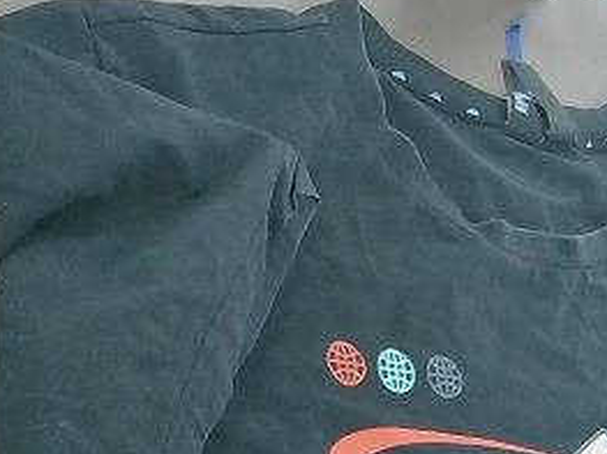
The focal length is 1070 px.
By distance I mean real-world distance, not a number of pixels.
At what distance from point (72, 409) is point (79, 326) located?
31mm

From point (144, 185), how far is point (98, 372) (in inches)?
3.17

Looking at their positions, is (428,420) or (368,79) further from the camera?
(368,79)

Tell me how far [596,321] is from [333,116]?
5.86 inches

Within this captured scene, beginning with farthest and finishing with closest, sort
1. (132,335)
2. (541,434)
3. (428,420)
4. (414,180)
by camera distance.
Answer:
1. (414,180)
2. (541,434)
3. (428,420)
4. (132,335)

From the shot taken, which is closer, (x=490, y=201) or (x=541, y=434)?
(x=541, y=434)

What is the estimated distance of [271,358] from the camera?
1.249 feet

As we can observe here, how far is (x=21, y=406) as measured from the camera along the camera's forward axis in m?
0.294

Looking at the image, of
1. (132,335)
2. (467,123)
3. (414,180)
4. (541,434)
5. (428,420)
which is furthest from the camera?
(467,123)

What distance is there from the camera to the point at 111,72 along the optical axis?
1.329 feet

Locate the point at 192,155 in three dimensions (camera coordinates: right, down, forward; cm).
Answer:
(-3.9, -2.5, 38.3)

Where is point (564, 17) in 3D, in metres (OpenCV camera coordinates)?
(0.139, -0.111, 0.603)

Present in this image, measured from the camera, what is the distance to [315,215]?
430mm

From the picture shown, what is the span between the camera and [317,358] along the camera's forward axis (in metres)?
0.391

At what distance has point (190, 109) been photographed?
398 millimetres

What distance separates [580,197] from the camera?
1.722ft

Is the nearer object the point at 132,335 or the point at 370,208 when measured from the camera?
the point at 132,335

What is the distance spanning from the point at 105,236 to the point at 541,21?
0.321 metres

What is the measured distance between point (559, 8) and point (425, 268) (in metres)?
0.226

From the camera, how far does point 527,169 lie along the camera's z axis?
515 millimetres

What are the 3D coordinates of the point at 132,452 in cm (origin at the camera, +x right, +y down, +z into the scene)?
(-4.9, 6.5, 30.2)

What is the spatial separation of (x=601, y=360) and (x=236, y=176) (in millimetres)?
190

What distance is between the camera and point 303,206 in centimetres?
41.9
